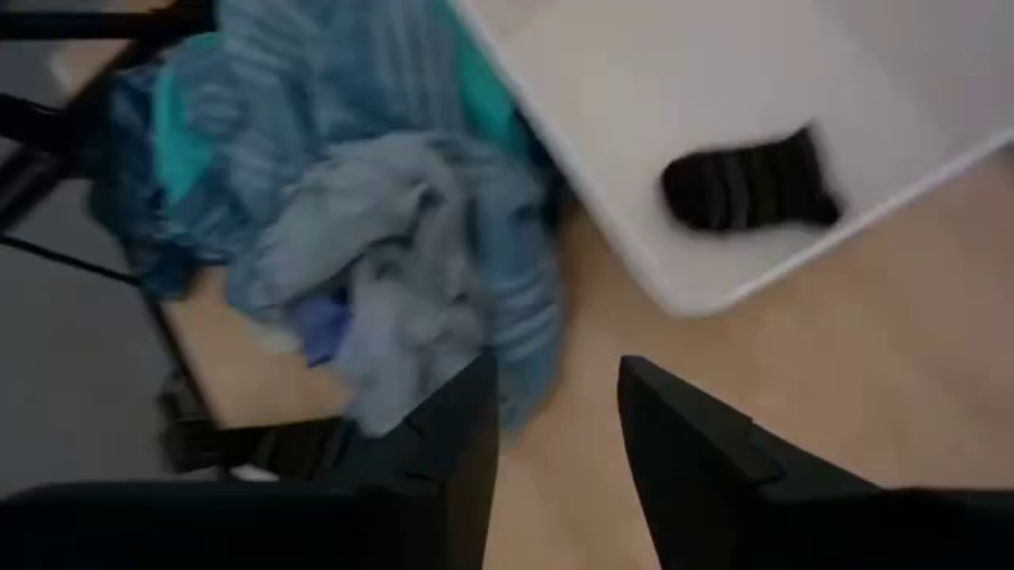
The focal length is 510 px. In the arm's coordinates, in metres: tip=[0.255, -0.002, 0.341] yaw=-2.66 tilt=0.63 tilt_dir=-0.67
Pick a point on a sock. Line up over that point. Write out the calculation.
Sock: pixel (745, 181)
Where the gripper would land: (639, 391)
Gap right in the image ≈ 0.092 m
Gap up in the image ≈ 0.164 m
Image right, in the arm's axes = (cos(yaw), sin(yaw)) = (cos(-2.66), sin(-2.66)) = (-0.886, -0.463)
Image up, in the arm's axes = (-sin(yaw), cos(yaw)) = (0.463, -0.886)
Move = gap right × image right + gap up × image up = 0.092 × (-0.886, -0.463) + 0.164 × (0.463, -0.886) = (-0.006, -0.188) m
New position = tip + move = (0.255, -0.002) + (-0.006, -0.188) = (0.249, -0.190) m
Length of the move = √((-0.006)² + (-0.188)²) = 0.188 m
Lined up already (within 0.02 m)? 0.188 ≥ 0.02, so no
